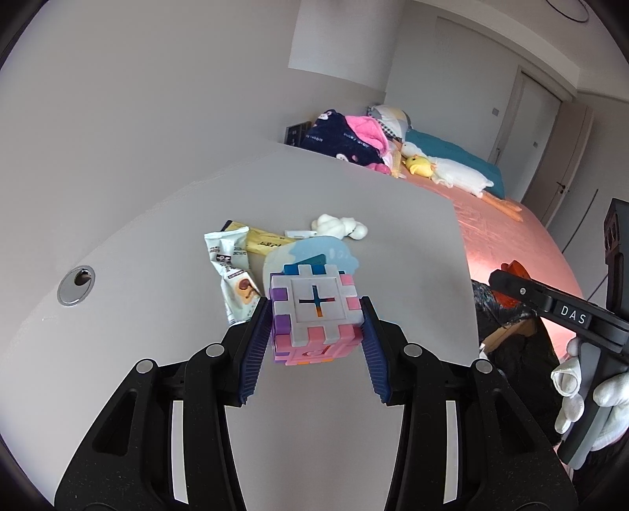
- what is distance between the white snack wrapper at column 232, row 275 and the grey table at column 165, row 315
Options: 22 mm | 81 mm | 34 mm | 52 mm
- 81 mm
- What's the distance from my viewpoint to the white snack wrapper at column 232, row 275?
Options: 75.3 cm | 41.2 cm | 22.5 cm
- 22.5 cm
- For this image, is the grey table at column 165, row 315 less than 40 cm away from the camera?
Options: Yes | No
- Yes
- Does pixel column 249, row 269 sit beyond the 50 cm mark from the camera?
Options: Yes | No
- No
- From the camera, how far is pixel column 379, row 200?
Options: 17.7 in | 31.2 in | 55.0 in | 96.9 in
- 17.7 in
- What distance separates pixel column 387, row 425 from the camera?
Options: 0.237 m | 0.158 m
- 0.158 m
